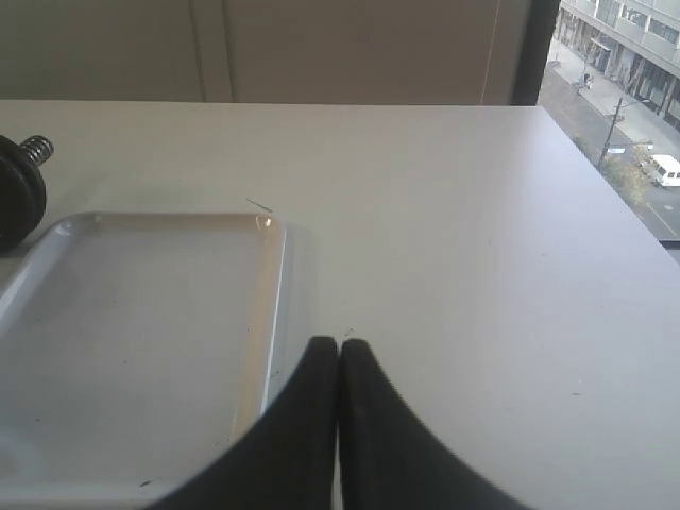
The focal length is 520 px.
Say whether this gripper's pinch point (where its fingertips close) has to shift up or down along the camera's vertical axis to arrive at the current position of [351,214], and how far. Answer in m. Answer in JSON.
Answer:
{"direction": "up", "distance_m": 0.047}

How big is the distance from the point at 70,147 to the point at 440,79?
56.1cm

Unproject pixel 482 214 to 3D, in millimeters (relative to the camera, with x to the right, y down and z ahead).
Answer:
(128, -15, 467)

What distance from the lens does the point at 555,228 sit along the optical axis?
17.58 inches

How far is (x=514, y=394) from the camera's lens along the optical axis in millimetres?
305

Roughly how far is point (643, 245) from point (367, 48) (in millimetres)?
535

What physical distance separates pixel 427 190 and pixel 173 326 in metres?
0.266

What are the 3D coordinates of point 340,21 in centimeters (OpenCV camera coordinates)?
(0.2, -31.8, 79.9)

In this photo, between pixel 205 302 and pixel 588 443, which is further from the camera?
pixel 205 302

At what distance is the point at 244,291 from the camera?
379 mm

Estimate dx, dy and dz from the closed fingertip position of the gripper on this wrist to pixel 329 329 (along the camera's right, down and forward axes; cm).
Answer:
(-0.6, 3.4, 22.8)

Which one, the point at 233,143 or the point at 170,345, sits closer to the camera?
the point at 170,345

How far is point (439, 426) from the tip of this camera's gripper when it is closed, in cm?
19.1

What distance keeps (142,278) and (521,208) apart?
326 mm

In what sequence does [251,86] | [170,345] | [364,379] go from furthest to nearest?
[251,86] > [170,345] > [364,379]

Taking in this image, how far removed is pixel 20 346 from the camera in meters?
0.336

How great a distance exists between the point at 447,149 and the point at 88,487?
17.79 inches

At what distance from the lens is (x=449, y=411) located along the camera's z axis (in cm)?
29.6

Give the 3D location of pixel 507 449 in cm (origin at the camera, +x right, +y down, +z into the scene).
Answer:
(8.8, 11.4, 27.6)

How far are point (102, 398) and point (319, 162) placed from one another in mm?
320

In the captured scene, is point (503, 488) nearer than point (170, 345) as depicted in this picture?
Yes

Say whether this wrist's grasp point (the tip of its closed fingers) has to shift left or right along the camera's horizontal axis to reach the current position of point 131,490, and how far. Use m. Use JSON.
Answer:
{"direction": "left", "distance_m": 0.101}

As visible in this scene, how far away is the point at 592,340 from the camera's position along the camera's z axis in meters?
0.340

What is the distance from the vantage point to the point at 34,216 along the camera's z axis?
1.331 ft

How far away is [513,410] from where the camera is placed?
296mm

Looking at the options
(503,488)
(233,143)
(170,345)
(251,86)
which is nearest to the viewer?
(503,488)

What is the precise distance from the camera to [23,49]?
2.588 feet
